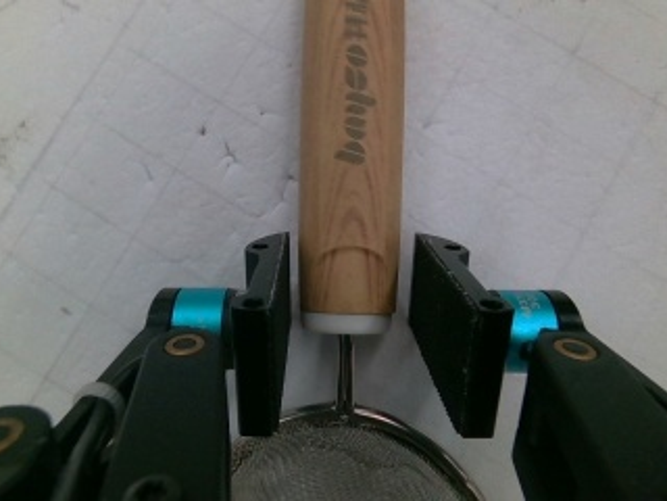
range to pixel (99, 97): 11.3 cm
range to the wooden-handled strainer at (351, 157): 8.5 cm
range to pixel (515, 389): 10.1 cm
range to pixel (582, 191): 11.9 cm
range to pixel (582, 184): 11.9 cm
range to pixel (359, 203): 8.5 cm
